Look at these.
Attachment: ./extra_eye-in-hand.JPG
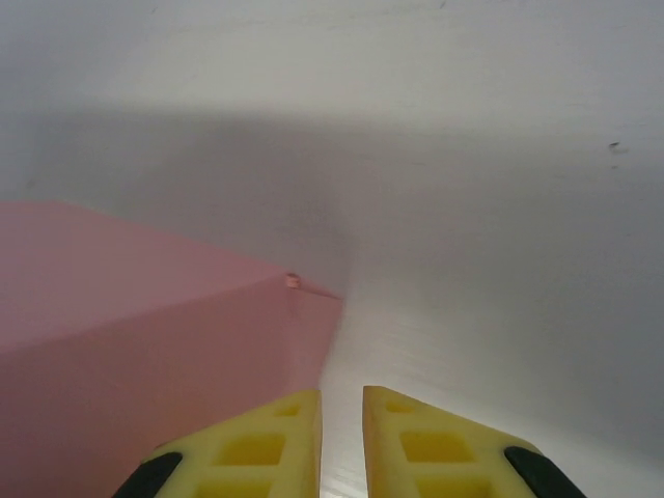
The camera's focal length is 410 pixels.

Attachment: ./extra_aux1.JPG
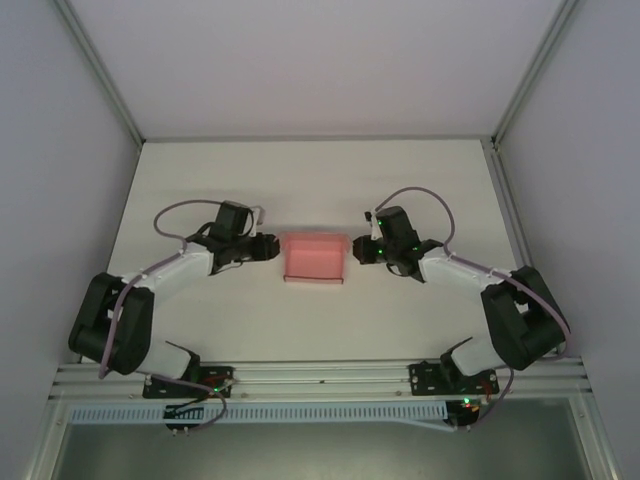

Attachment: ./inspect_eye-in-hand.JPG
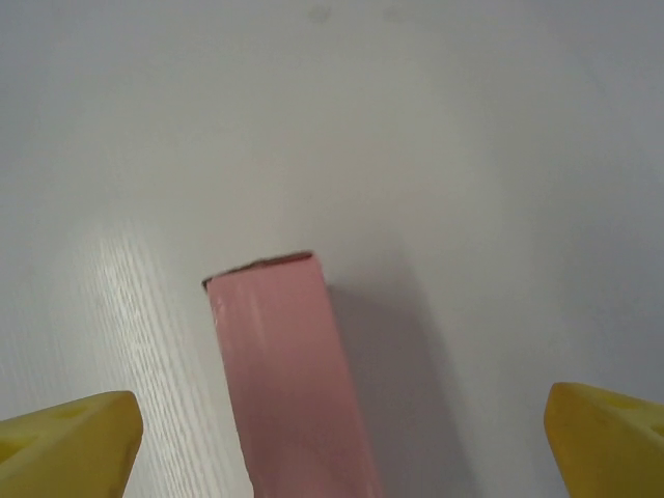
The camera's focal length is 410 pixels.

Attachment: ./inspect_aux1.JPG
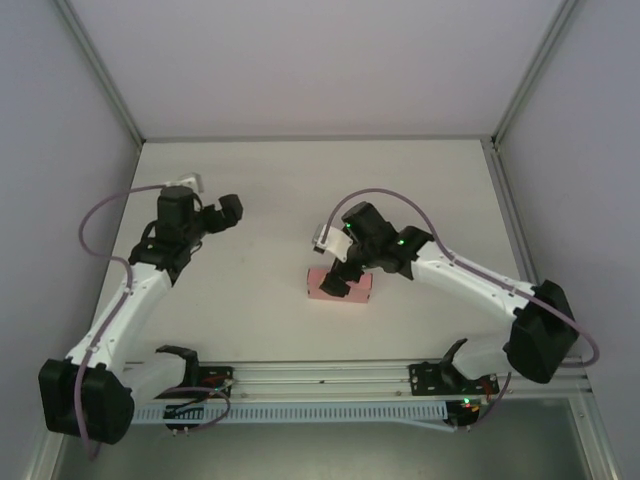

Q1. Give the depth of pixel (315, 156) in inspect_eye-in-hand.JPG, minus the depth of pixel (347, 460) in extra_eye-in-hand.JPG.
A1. 10.7cm

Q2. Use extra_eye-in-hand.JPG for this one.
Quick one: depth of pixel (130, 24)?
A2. approximately 25.6cm

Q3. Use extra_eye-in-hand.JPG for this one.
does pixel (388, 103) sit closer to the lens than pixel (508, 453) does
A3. nope

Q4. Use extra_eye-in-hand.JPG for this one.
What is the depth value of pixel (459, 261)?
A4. approximately 15.0cm

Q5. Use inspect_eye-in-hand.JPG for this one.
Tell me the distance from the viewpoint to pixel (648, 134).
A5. approximately 26.7cm

